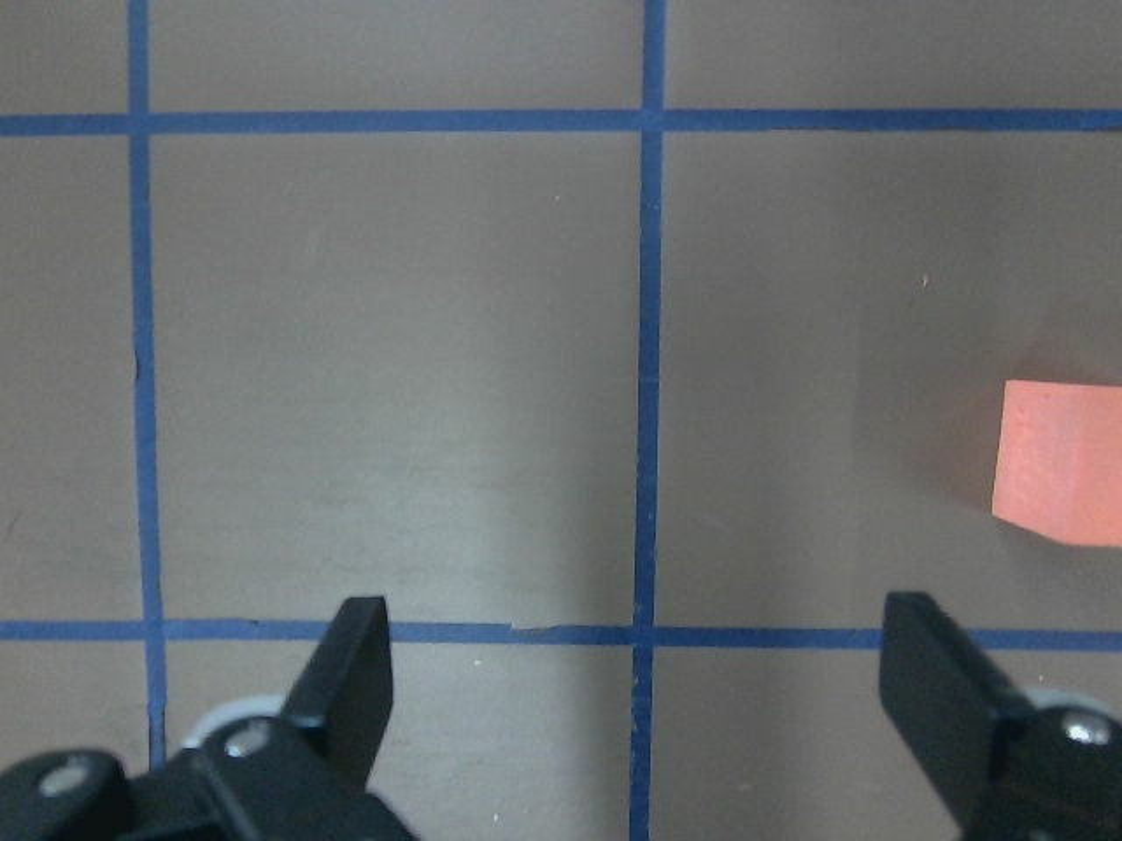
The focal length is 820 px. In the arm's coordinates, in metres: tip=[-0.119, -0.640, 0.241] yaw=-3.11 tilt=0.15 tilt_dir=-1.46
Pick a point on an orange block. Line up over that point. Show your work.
Orange block: at (1058, 486)
Spot straight below the gripper: (617, 470)
Gap right in the picture: about 0.180 m
Gap up in the picture: about -0.002 m
Picture right, in the arm's axes = (cos(yaw), sin(yaw)) = (cos(-3.11), sin(-3.11)) = (-1.000, -0.032)
Picture up, in the arm's axes = (-sin(yaw), cos(yaw)) = (0.032, -1.000)
Move = gap right * picture right + gap up * picture up = 0.180 * (-1.000, -0.032) + (-0.002) * (0.032, -1.000) = (-0.180, -0.004) m
Target = tip + move = (-0.119, -0.640) + (-0.180, -0.004) = (-0.299, -0.644) m
Distance to move = sqrt((-0.180)^2 + (-0.004)^2) = 0.180 m
Lined up before the move (within 0.02 m)? 0.180 >= 0.02, so no
